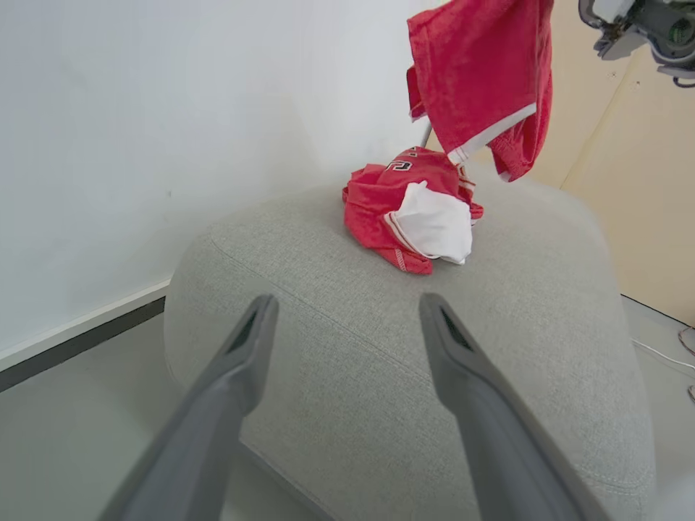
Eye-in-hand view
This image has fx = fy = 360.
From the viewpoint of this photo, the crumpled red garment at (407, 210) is 38 centimeters away.
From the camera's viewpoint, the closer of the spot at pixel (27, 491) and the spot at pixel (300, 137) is the spot at pixel (27, 491).
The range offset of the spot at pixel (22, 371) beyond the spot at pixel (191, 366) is 8 centimeters.
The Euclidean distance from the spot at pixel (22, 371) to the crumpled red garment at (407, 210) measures 61 centimeters.
